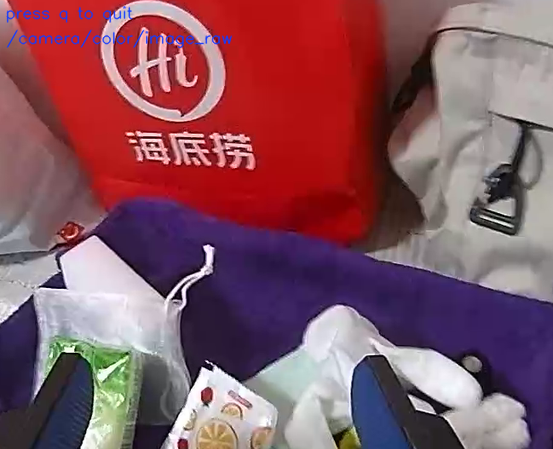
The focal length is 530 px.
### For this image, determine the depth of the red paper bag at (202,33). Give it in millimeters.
Approx. 280 mm.

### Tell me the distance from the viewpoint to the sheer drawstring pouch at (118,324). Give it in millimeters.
Approx. 282 mm.

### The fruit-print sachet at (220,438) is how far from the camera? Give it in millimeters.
Approx. 259 mm.

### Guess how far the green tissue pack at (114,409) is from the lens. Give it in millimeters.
Approx. 262 mm.

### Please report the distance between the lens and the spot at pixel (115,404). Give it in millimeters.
Approx. 263 mm.

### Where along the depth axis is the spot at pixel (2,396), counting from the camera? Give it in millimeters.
Approx. 293 mm.

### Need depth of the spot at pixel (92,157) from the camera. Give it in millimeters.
Approx. 389 mm.

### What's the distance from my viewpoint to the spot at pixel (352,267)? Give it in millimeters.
Approx. 329 mm.

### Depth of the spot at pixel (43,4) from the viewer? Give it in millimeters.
Approx. 296 mm.

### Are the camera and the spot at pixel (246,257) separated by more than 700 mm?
No.

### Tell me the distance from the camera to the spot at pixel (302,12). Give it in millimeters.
Approx. 258 mm.

